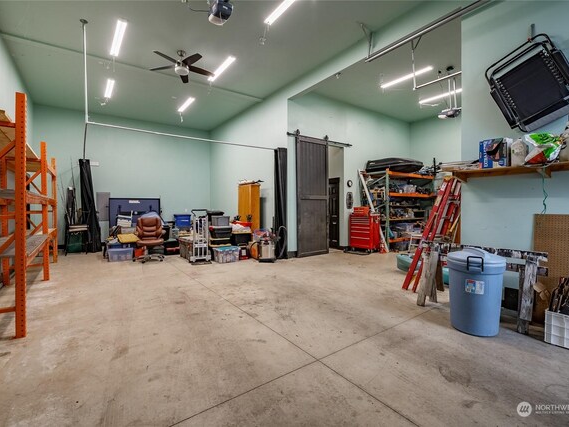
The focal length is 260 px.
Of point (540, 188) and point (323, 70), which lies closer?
point (540, 188)

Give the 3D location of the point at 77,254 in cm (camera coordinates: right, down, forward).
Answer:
(-541, 107, 636)

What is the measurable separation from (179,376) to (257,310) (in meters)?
1.24

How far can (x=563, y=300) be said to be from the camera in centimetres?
231

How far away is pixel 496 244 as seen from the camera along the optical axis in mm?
3068

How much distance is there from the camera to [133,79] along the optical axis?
5.74 meters

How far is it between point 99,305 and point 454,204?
4840 mm

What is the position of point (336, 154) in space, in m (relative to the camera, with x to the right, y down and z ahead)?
(1.50, -1.73, 7.58)

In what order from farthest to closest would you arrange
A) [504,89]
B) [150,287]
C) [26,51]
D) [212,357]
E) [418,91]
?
[418,91] → [26,51] → [150,287] → [504,89] → [212,357]

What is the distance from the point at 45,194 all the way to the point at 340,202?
256 inches

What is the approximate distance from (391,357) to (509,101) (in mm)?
2944

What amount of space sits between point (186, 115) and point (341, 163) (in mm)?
5204

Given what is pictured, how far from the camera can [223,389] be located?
5.30 ft

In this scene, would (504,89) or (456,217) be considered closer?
(504,89)

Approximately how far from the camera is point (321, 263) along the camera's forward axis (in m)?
5.53

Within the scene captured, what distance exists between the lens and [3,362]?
1796 mm

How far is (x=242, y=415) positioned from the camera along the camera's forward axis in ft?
4.63

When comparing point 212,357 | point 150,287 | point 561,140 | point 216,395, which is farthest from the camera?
point 150,287

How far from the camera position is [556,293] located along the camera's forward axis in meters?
2.36

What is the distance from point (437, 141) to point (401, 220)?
9.16ft

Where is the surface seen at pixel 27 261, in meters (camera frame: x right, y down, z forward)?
(-2.46, 0.46, 2.30)

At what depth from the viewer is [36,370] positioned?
1.72 metres

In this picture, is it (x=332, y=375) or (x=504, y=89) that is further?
(x=504, y=89)
